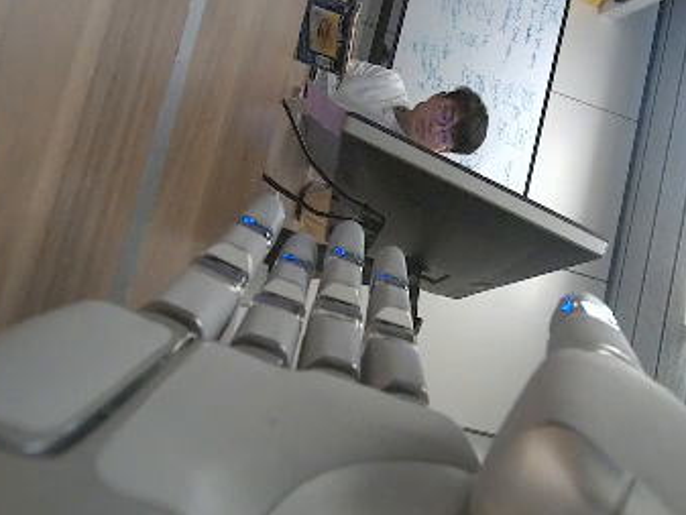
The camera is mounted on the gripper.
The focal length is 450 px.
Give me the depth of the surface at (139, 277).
293 mm from the camera.

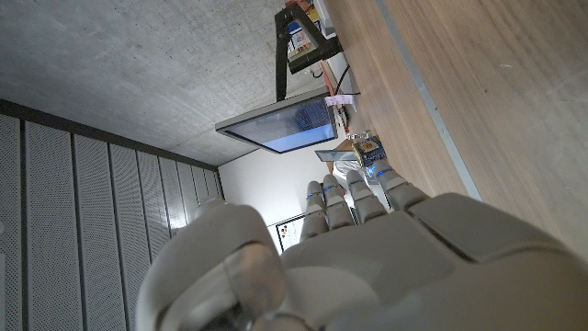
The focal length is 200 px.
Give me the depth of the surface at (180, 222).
1794 mm from the camera.

